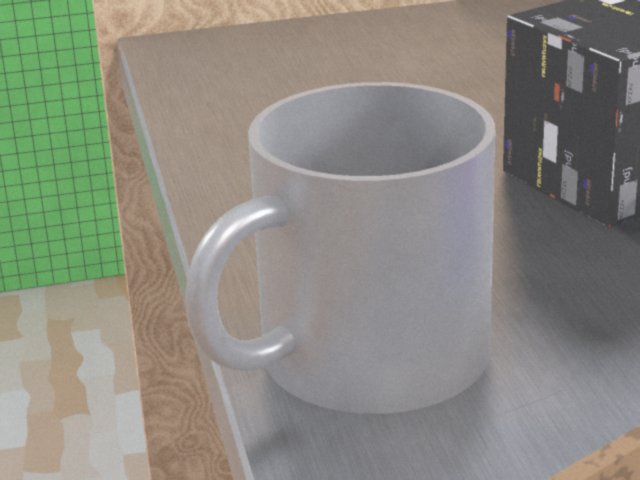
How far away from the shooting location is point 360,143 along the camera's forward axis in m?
0.493

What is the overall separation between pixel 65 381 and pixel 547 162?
126.3 cm

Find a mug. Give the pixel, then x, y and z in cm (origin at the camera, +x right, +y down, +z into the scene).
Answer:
(361, 248), at (1.3, 0.3, 42.5)

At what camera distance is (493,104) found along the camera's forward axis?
68.4 cm

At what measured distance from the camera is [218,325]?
42.9 cm

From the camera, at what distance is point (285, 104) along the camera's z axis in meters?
0.472

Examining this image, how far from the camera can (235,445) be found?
0.447 meters

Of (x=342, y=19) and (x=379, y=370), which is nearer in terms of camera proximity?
(x=379, y=370)

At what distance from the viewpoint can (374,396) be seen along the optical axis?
45.1 centimetres

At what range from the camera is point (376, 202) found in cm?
41.7

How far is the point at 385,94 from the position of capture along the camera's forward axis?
0.484 metres

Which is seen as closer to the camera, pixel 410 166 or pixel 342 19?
pixel 410 166

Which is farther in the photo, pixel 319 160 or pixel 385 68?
pixel 385 68

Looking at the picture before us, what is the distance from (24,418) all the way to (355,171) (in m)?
1.271

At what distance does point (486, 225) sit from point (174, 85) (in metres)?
0.315

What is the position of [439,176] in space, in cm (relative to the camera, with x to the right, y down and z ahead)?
(3.6, -1.9, 41.9)

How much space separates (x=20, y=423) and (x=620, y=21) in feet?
4.114

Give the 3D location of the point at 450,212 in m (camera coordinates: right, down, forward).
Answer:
(0.041, -0.009, 0.427)
